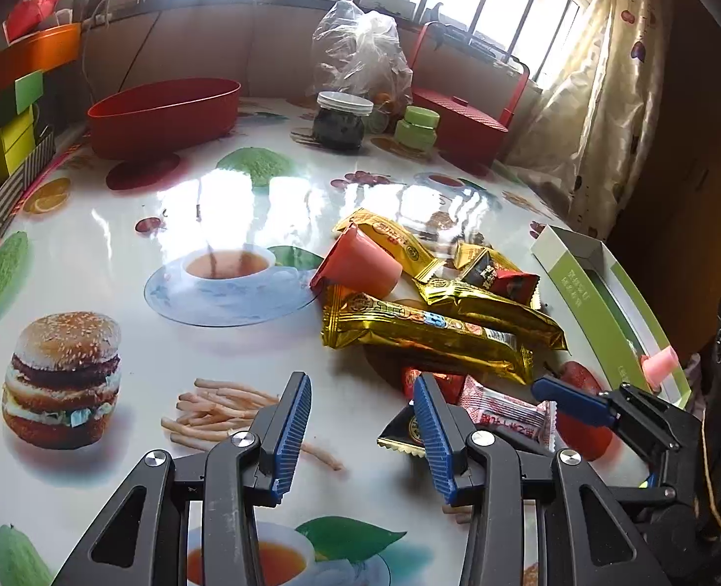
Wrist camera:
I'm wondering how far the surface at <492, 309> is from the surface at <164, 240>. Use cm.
22.3 cm
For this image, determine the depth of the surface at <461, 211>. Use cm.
30.2 cm
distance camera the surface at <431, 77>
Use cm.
52.5 cm
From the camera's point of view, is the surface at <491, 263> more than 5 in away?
yes
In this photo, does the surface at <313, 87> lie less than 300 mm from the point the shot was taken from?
no
